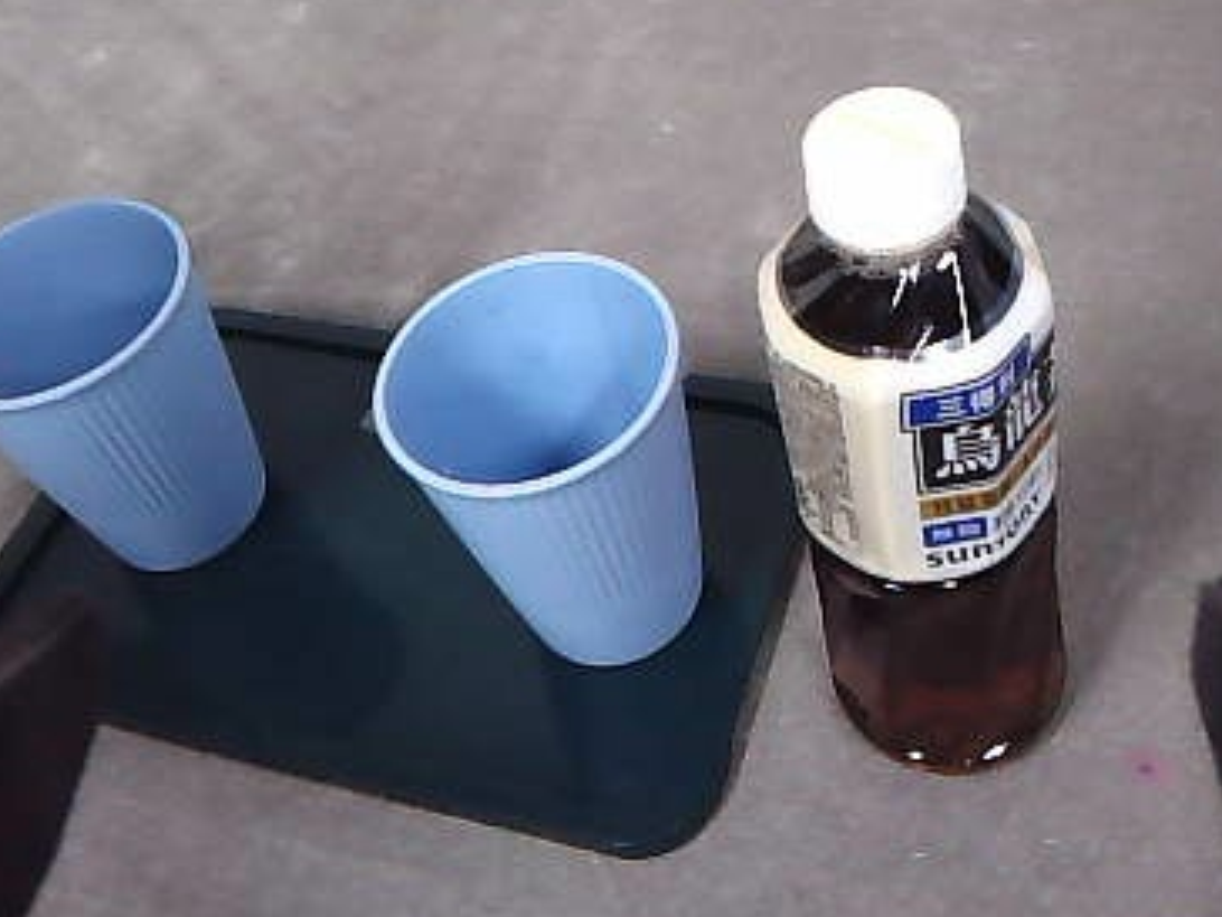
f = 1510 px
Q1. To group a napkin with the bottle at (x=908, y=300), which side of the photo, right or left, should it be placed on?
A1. Right

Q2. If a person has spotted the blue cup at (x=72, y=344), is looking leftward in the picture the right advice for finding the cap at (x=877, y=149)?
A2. No

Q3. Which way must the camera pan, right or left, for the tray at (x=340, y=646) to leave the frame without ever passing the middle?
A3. Right

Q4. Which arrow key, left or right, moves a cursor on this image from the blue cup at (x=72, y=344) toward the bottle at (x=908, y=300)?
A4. Right

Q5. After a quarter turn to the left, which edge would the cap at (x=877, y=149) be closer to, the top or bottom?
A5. Top

